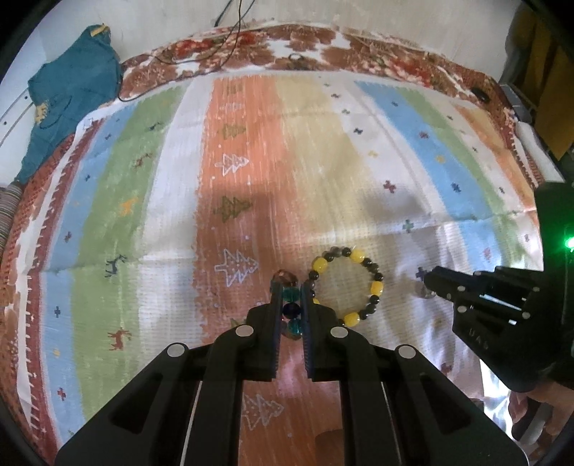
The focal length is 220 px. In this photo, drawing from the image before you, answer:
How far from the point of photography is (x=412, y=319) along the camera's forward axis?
18.6 centimetres

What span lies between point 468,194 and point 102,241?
533 millimetres

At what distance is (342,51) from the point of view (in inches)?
18.29

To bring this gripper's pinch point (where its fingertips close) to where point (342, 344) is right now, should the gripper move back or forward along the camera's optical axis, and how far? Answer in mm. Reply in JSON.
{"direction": "back", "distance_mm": 62}

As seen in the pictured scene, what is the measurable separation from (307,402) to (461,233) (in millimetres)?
272

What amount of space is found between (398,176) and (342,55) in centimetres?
47.9

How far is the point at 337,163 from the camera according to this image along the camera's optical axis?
268 mm

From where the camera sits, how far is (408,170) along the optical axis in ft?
0.894

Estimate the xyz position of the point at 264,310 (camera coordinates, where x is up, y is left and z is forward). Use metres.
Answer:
(-0.034, 0.012, 0.097)

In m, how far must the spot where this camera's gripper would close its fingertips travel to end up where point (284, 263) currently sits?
0.079

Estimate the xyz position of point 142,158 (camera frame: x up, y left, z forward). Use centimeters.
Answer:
(11.5, 21.9, 25.9)

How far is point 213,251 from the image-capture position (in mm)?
208

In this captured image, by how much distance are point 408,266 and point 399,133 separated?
240mm

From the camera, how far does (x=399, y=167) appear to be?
10.75 inches

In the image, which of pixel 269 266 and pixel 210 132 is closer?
pixel 269 266

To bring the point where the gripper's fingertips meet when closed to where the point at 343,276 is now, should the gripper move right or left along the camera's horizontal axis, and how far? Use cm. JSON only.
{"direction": "right", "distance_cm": 5.1}

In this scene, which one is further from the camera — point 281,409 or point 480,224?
point 480,224

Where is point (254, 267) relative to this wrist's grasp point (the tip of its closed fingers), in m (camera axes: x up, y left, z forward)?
(0.006, 0.034, 0.075)

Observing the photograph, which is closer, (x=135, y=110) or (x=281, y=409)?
(x=281, y=409)

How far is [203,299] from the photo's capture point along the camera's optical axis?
7.35 inches

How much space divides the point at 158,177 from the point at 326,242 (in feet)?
0.742

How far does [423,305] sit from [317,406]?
144mm

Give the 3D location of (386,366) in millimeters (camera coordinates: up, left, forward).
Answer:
(-45, -33, 61)

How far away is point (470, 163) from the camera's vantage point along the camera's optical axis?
0.312 meters

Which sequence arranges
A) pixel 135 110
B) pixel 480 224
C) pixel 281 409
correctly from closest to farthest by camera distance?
pixel 281 409 < pixel 480 224 < pixel 135 110

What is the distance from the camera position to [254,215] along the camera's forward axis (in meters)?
0.229

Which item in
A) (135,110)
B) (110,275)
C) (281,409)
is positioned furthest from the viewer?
(135,110)
